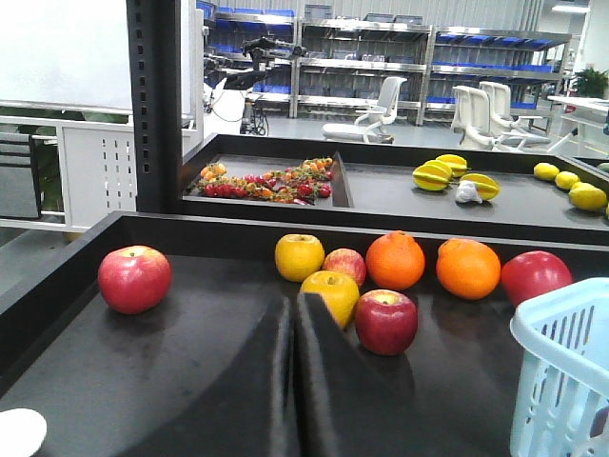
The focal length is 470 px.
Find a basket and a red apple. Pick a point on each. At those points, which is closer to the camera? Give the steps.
Basket: pixel (562, 381), depth ≈ 38.5 cm
Red apple: pixel (384, 321), depth ≈ 57.2 cm
Comparison: 38.5 < 57.2
Closer to the camera: basket
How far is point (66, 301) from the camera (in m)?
0.644
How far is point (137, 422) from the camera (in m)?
0.467
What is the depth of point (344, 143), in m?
1.577
